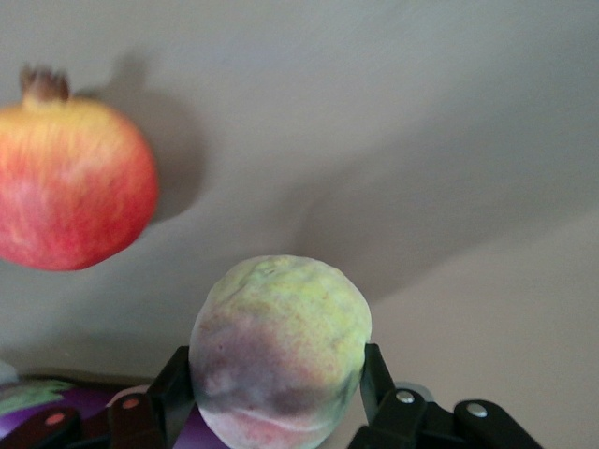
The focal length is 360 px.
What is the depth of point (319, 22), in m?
0.168
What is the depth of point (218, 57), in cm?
17.4
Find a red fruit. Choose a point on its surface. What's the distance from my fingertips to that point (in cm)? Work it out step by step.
Where the fingertips would meet: at (277, 357), depth: about 16.4 cm
Red fruit: at (80, 180), depth: about 13.9 cm
Forward = object depth - fingertip depth = 13.9 - 16.4 = -2.5 cm
Right of the fingertips: about -7.5 cm
Down from the fingertips: about -7.7 cm
Distance = sqrt(forward^2 + right^2 + down^2) = sqrt((-2.5)^2 + (-7.5)^2 + (-7.7)^2) = 11.0 cm
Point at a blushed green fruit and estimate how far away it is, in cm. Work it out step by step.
Position in the image: (284, 326)
Edge pixels: (190, 352), (363, 352)
Span in the image = 363 - 190 = 173 px
True span: about 6.4 cm
Distance = focal length * true span / span in the image = 360 * 6.4 / 173 = 13.3 cm
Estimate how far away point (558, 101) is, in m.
0.180
